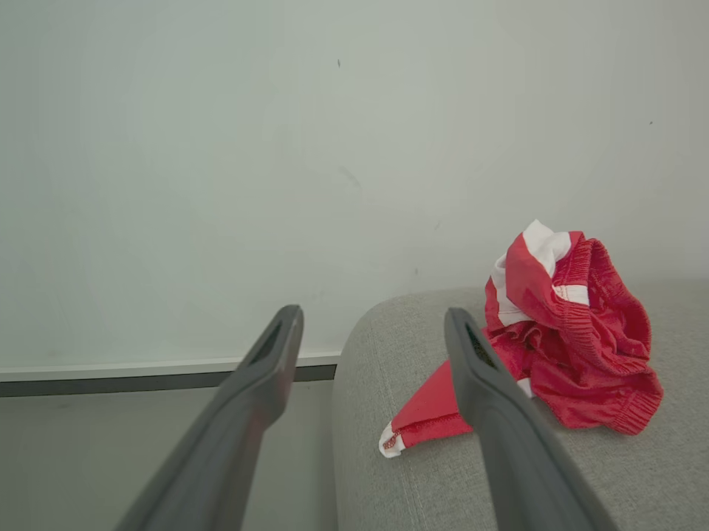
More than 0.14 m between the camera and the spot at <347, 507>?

yes

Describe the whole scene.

A crumpled red and white garment lies on a grey fabric-covered seat or cushion against a pale wall. To the left, a dark strip runs along the base of the wall above a plain grey-green floor. Two grey gripper fingers reach in from the bottom of the view.

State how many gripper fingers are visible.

Two

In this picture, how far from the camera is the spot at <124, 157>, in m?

0.555 m

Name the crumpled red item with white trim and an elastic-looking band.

A pair of shorts

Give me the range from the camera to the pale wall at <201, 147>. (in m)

0.562 m

